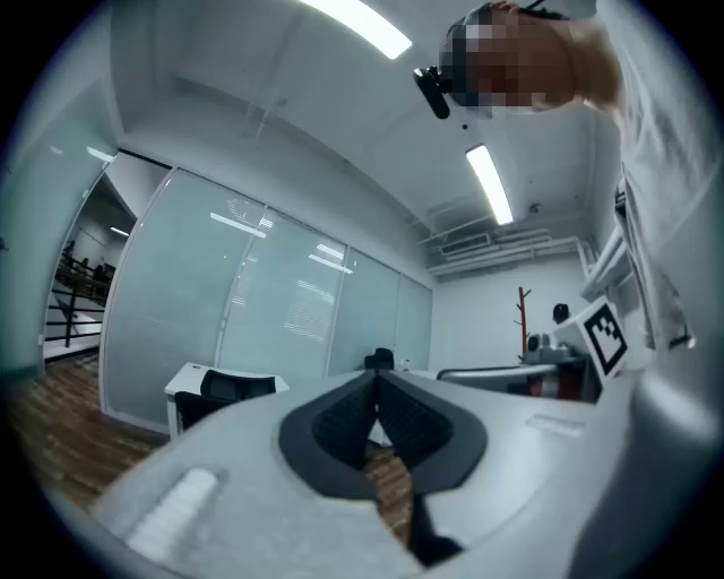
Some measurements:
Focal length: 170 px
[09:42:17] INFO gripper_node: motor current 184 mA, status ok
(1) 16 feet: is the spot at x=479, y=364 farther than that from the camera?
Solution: no
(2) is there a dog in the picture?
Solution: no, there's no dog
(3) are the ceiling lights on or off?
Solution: the ceiling lights are on.
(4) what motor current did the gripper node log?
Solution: it logged a motor current of 184 mA.
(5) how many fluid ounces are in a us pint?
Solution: there are 16 us fluid ounces in a us pint.
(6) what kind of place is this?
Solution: it looks like an office with frosted glass walls and a wood-look floor.
